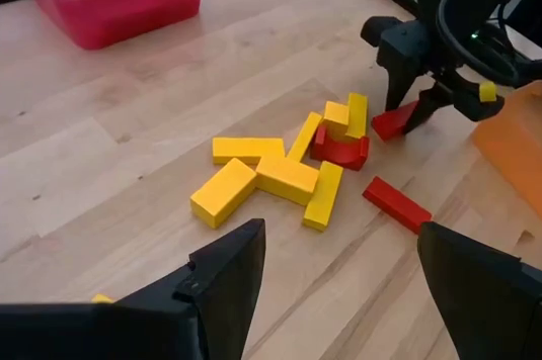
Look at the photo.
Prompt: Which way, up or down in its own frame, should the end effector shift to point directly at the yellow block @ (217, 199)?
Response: Down.

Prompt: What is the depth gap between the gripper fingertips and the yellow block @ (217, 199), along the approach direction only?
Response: 7.0 inches.

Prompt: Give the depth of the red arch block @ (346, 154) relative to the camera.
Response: 14.9 inches.

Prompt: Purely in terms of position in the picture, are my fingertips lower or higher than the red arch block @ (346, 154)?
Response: Lower.

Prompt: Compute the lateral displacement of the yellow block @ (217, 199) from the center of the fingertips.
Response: 3.8 inches left.

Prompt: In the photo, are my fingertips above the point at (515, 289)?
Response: Yes.

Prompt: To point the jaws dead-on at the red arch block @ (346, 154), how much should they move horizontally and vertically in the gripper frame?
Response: 1.2 inches right / 1.8 inches down.

